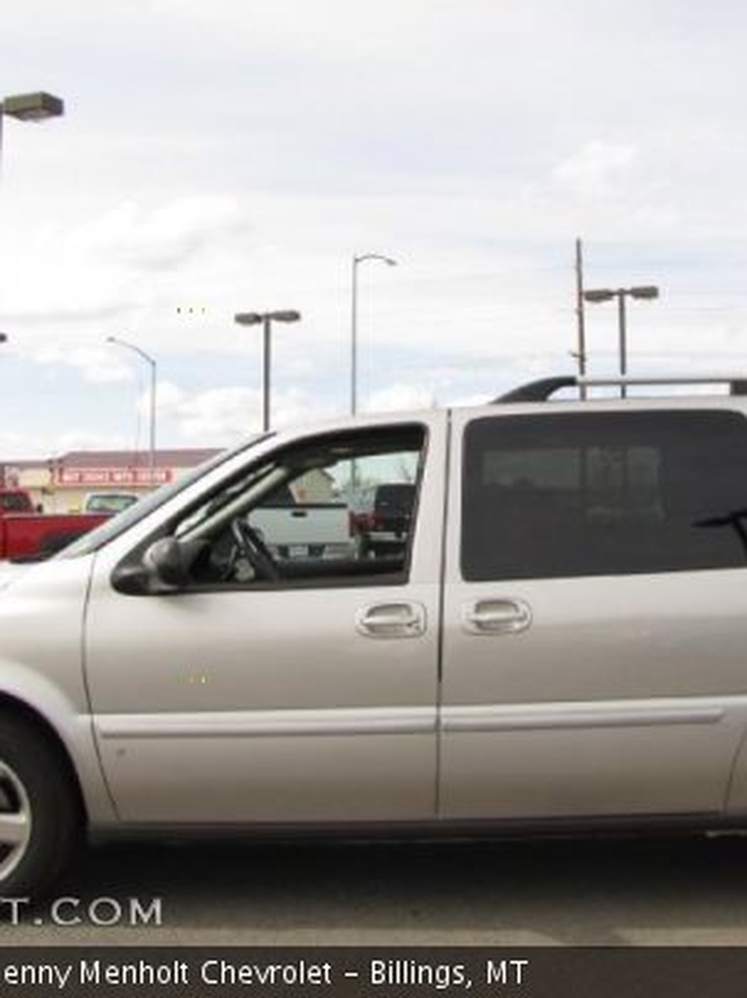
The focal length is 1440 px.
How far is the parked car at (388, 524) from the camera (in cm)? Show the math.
Edge pixels: (383, 483), (383, 557)
Real span ≈ 26.9 cm
Span in pixels = 557 - 483 = 74 px
Distance from the camera = focal length * real span / span in pixels = 1440 * 26.9 / 74 = 523.5 cm
